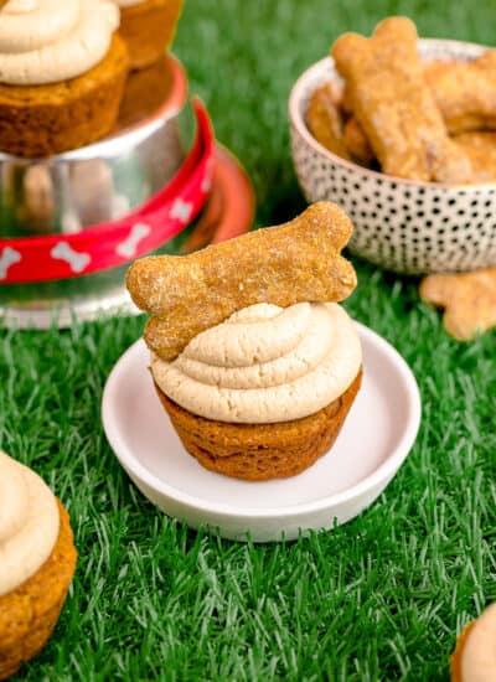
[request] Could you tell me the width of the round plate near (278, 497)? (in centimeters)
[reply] Close to 10.1 centimeters.
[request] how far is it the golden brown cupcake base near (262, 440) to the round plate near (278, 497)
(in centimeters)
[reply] About 2.7 centimeters, straight-line.
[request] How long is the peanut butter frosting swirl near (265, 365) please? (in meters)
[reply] About 0.066 meters.
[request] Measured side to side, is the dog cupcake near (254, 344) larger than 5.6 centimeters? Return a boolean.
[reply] True
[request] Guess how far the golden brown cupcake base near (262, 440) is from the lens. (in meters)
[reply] 0.483 meters from the camera.
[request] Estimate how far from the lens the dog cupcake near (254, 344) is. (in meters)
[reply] Roughly 0.475 meters.
